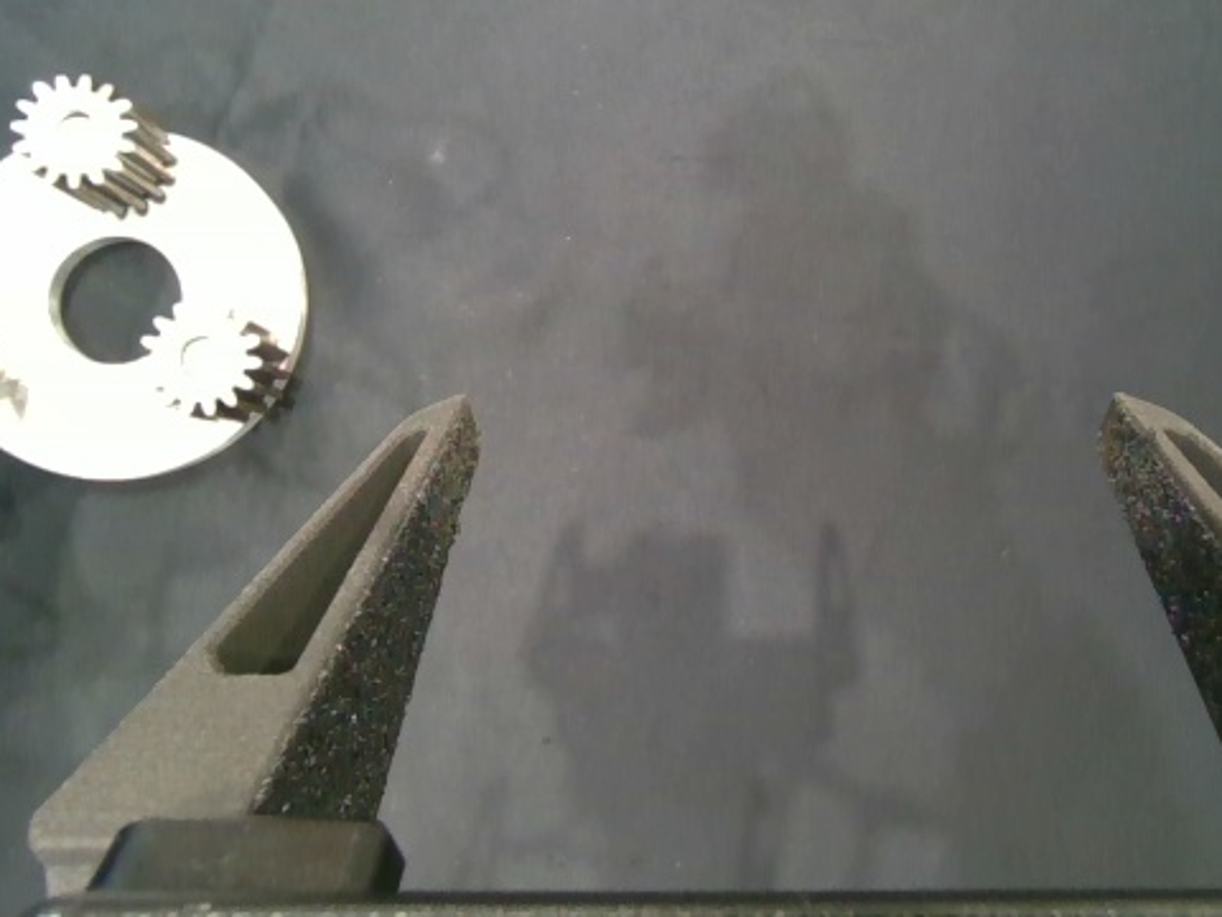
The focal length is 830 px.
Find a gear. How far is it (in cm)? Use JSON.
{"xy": [92, 143], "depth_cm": 29.2}
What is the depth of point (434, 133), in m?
0.34
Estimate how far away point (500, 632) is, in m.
0.32
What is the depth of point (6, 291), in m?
0.31
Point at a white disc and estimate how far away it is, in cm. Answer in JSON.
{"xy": [75, 416], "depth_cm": 31.1}
